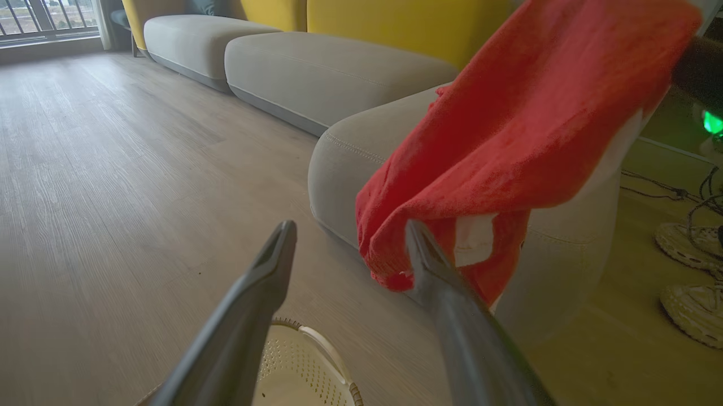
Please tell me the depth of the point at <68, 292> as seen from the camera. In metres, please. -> 0.606 metres
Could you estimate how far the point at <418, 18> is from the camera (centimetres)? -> 127.0 centimetres
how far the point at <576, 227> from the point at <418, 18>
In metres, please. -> 1.249 metres
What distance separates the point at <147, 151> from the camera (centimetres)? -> 111.2 centimetres
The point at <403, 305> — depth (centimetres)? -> 64.6 centimetres
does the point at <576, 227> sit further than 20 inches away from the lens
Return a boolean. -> false
